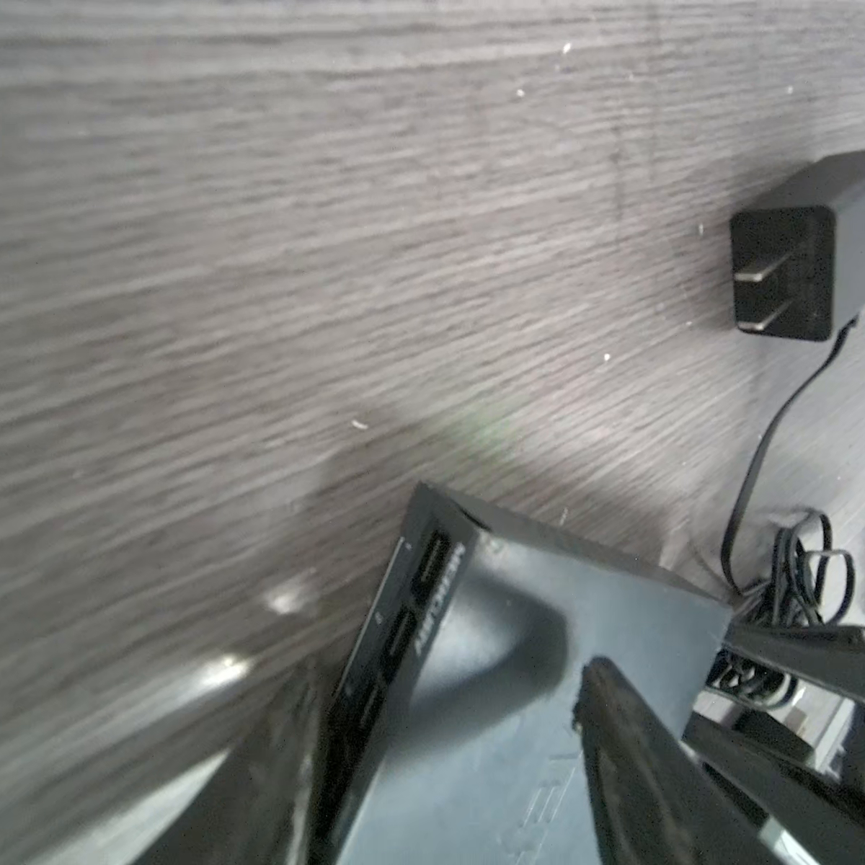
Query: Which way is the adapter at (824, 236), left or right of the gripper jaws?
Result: right
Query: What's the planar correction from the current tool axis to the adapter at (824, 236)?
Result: right by 0.095 metres and up by 0.071 metres
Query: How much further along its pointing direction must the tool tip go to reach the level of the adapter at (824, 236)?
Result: 0.064 metres
